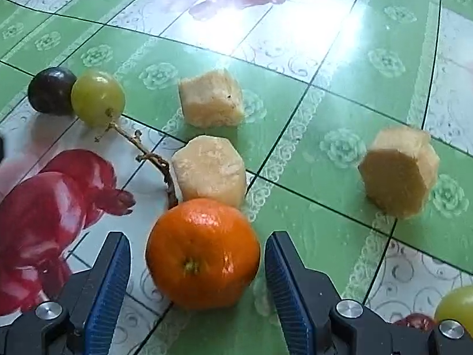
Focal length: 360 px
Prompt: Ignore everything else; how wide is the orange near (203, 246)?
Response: Approx. 3.4 cm

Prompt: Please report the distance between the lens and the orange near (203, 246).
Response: Approx. 10.0 cm

